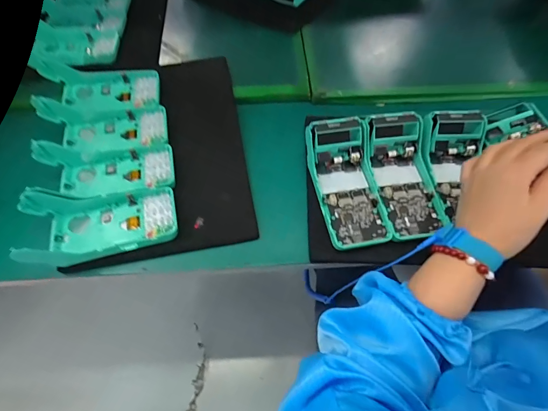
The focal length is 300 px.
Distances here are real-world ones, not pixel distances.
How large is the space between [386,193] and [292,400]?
0.269m

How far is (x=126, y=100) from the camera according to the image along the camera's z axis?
0.487 m

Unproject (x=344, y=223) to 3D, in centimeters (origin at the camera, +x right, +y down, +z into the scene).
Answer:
(9.1, 2.3, 38.6)

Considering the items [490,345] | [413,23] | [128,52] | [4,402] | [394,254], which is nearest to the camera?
[490,345]

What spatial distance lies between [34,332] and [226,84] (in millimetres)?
953

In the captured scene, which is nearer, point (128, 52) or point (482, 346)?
point (482, 346)

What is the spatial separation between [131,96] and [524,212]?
547 mm

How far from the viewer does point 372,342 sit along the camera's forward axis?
0.969 feet

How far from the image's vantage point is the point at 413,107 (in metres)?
0.537

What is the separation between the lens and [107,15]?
23.09 inches

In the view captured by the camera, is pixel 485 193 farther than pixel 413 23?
No

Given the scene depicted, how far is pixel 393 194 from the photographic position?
39.9cm

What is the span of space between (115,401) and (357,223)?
38.89 inches

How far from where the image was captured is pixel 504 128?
423 millimetres

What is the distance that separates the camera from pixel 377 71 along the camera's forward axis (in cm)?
83.0

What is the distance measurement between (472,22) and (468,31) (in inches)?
0.83

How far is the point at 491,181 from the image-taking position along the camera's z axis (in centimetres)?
31.1

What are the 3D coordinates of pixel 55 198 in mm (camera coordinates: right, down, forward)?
(-265, -8, 367)

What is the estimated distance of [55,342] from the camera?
3.029ft

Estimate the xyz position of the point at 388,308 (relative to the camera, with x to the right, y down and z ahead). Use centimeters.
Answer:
(11.2, 10.0, 29.4)

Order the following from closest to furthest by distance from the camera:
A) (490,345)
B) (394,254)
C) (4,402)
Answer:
(490,345) → (394,254) → (4,402)

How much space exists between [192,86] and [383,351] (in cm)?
52.5

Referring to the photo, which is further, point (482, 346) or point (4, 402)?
point (4, 402)
